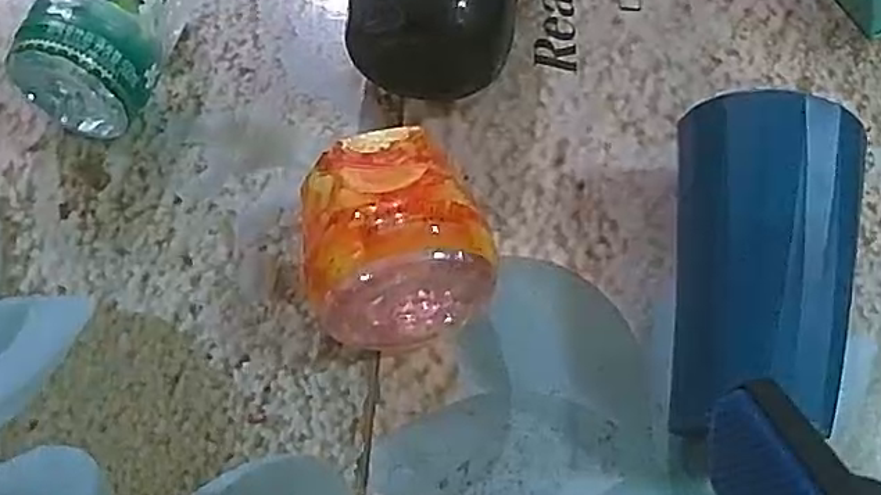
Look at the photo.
If the picture were reflected across its vertical centre line, is the dark blue cup then to the left or right of the orange-patterned jar?
A) right B) left
B
Suppose an object were set at the exact midpoint of the orange-patterned jar and the dark blue cup. Would it show up left of the orange-patterned jar in the image?
A) yes B) no
B
